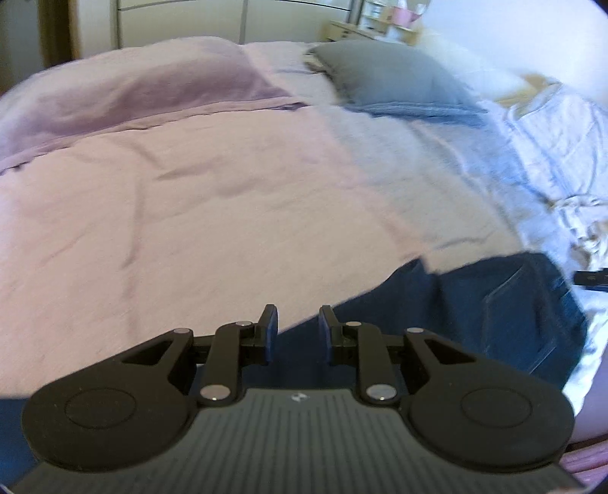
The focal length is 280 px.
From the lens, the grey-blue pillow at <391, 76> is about 0.61 m away.
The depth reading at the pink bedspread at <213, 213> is 0.36 m.
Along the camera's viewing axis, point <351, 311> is 0.25 m out.
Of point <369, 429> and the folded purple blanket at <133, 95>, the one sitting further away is the folded purple blanket at <133, 95>.
